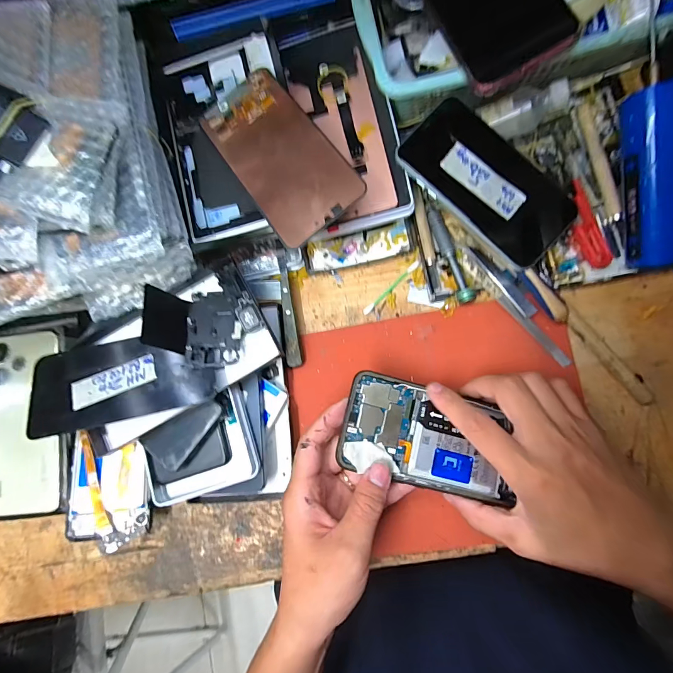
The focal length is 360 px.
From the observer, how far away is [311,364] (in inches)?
13.43

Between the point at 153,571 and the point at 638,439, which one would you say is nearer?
the point at 638,439

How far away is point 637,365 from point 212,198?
0.386 meters

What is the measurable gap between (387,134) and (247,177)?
128 millimetres

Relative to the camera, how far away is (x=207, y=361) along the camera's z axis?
30.9 cm

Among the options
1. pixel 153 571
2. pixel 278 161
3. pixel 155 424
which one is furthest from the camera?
pixel 153 571

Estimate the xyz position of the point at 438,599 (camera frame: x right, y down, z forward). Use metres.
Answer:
(0.090, 0.233, 0.319)

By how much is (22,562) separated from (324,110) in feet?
1.728

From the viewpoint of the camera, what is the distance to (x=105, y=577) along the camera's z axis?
0.347m

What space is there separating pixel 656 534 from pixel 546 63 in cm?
32.2

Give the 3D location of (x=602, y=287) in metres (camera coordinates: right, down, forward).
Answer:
(0.233, -0.043, 0.317)

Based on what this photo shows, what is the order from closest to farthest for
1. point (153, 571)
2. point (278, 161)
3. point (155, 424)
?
point (278, 161), point (155, 424), point (153, 571)

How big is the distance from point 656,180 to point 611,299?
9.6cm

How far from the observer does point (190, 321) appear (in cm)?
31.7

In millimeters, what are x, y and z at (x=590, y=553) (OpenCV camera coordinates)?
(157, 134, 222)

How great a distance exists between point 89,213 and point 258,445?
21.5 centimetres

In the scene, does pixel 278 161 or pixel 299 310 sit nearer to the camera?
pixel 278 161

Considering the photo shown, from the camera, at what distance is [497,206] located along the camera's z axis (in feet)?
0.973

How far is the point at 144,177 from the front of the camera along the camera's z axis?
0.819 ft

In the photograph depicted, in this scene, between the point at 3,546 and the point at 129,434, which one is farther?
the point at 3,546

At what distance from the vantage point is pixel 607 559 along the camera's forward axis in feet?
0.717

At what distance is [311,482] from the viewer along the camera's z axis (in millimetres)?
263

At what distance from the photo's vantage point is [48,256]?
0.244m
